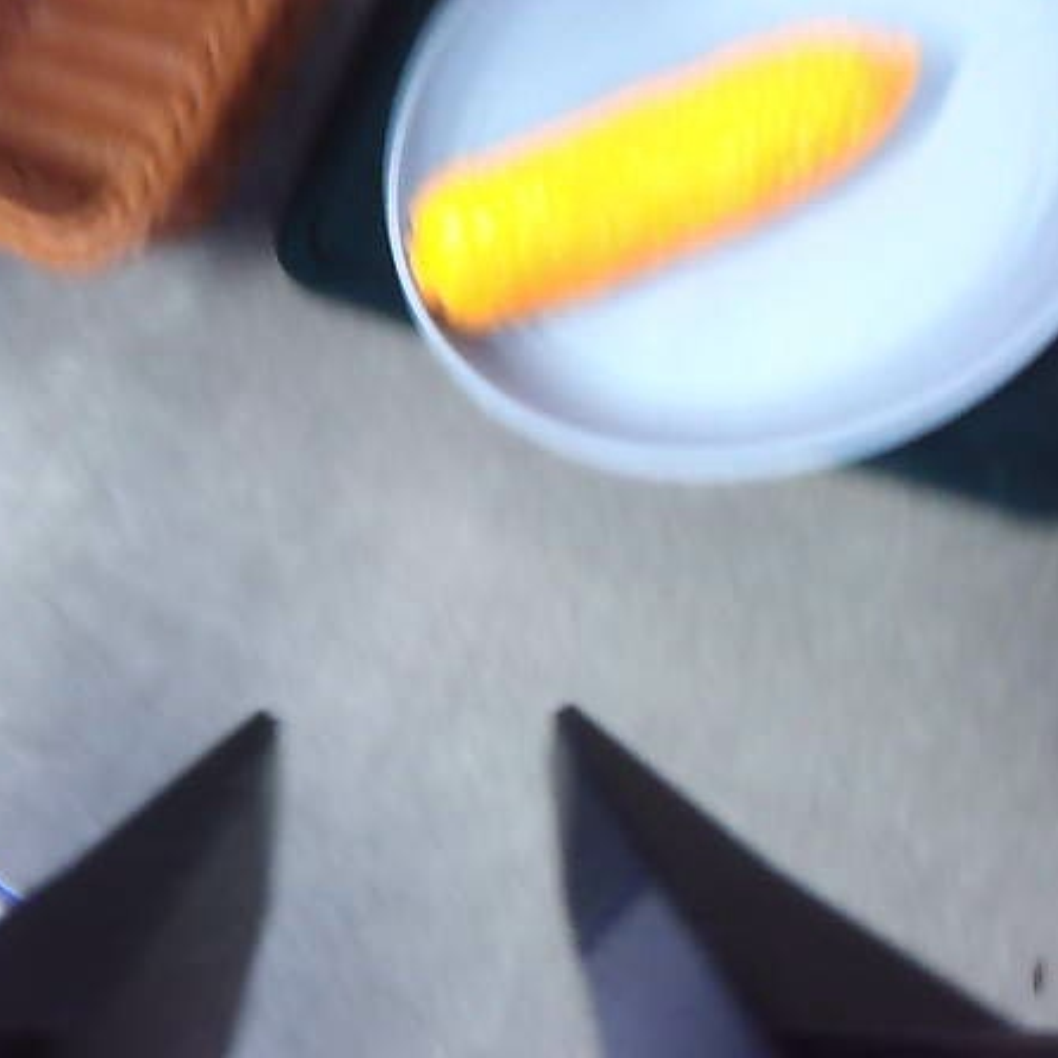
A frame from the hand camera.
<question>Is the corn at pixel 665,167 more than 7 cm in width? Answer yes or no.</question>
<answer>No</answer>
<question>Which is closer to the camera if you compare the basket at pixel 72,62 and the corn at pixel 665,167? Tell me briefly.</question>
<answer>The corn, it seems.</answer>
<question>Quick question, how long is the corn at pixel 665,167? (in cm) Tell me briefly.</question>
<answer>Probably 14.0 cm.</answer>
